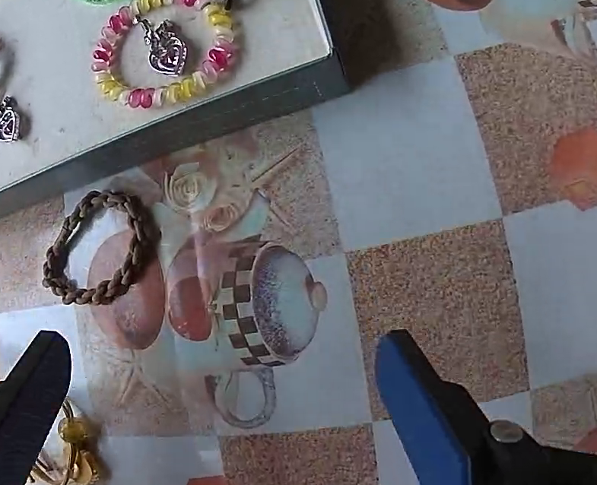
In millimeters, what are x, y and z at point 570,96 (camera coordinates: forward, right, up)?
(158, 111, 55)

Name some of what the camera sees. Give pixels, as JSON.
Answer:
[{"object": "braided brown bracelet", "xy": [103, 248]}]

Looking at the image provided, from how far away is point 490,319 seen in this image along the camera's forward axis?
0.163 metres

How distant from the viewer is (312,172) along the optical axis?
7.21 inches

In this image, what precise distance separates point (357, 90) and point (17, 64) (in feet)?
0.642

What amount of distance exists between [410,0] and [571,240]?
4.61 inches

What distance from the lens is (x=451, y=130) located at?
0.171 m

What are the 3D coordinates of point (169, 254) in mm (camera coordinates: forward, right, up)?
(195, -55, -5)

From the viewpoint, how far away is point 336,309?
0.177 m

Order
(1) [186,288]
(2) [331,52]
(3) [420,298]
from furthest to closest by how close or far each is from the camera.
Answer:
(1) [186,288], (3) [420,298], (2) [331,52]

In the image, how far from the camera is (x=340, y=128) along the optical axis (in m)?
0.182

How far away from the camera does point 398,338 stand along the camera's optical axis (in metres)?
0.109

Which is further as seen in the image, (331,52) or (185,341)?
(185,341)

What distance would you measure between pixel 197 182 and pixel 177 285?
0.147 feet

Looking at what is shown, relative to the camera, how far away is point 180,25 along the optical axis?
19.7 centimetres

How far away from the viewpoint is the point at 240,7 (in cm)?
19.2

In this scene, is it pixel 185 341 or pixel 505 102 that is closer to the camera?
pixel 505 102

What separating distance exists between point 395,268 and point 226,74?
10.8 cm
